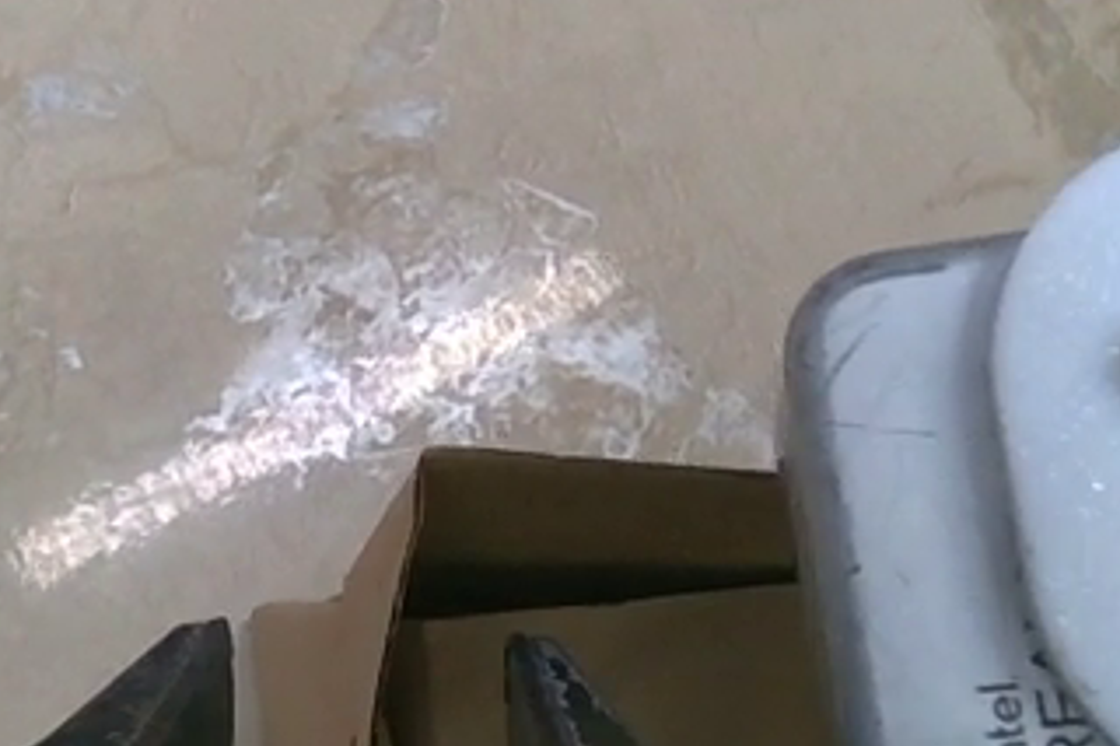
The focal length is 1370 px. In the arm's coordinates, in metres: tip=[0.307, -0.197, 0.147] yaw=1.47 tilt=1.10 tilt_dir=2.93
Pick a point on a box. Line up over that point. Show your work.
Box: at (649, 565)
Where the gripper would land: (243, 717)
Offset right in the picture ≈ 0.046 m
Offset up in the picture ≈ 0.016 m
Picture right, in the arm's axes = (cos(yaw), sin(yaw)) = (cos(1.47), sin(1.47)) = (0.101, 0.995)
Picture up, in the arm's axes = (-sin(yaw), cos(yaw)) = (-0.995, 0.101)
Move = offset right × picture right + offset up × picture up = 0.046 × (0.101, 0.995) + 0.016 × (-0.995, 0.101) = (-0.011, 0.047) m
Target = tip + move = (0.307, -0.197) + (-0.011, 0.047) = (0.296, -0.150) m
Length of the move = √((-0.011)² + 0.047²) = 0.048 m
Lined up already (within 0.02 m)? 0.048 ≥ 0.02, so no
